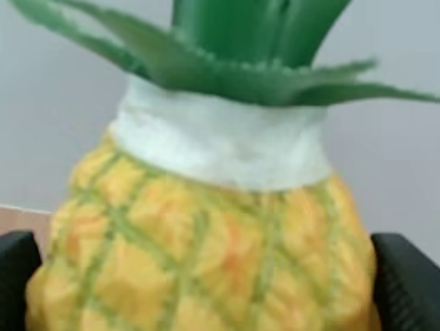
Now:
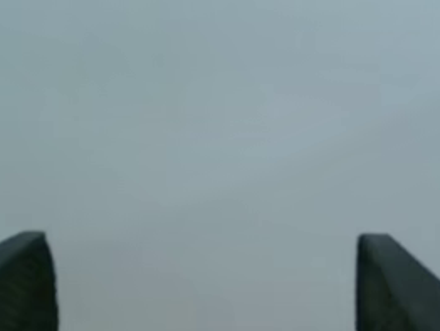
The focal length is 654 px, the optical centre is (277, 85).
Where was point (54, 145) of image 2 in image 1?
out of view
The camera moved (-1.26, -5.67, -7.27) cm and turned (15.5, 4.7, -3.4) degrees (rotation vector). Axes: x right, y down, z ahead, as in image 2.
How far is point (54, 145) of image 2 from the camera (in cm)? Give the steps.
Same point in image 1: out of view, so can't triangulate
Depth by eye ≈ 37.6 cm
